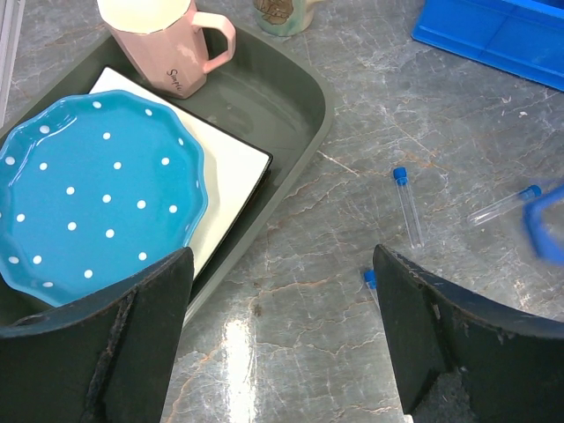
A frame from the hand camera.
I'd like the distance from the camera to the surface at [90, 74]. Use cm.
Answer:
35.6 centimetres.
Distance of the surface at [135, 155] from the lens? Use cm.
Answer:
32.1 centimetres.
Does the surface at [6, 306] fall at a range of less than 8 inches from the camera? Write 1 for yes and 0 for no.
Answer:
0
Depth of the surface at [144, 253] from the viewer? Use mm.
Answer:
300 millimetres.
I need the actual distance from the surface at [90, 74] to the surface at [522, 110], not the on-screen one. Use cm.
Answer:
47.9 centimetres.
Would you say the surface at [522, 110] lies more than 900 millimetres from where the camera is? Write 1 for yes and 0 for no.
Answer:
0
